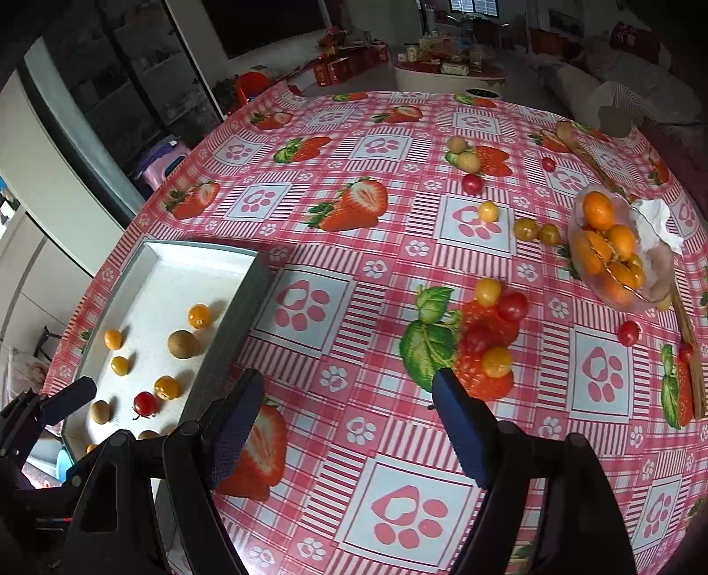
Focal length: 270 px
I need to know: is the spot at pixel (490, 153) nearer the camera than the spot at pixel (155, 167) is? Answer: Yes.
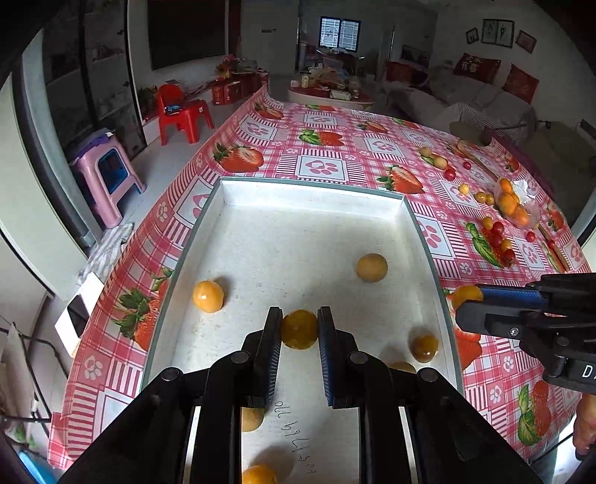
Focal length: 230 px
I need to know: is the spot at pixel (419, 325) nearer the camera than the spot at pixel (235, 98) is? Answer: Yes.
